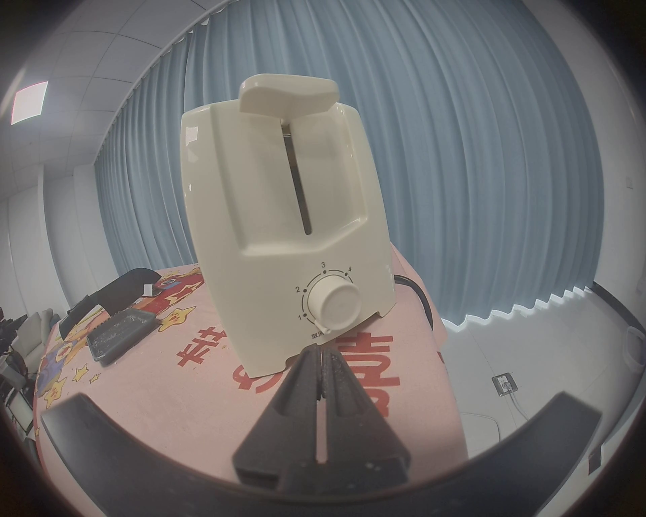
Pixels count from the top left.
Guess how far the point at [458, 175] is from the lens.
66 cm.
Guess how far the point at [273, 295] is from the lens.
9 cm.
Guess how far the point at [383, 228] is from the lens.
12 cm.
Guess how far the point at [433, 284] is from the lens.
90 cm.
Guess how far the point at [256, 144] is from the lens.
7 cm.
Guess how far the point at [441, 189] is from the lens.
71 cm.
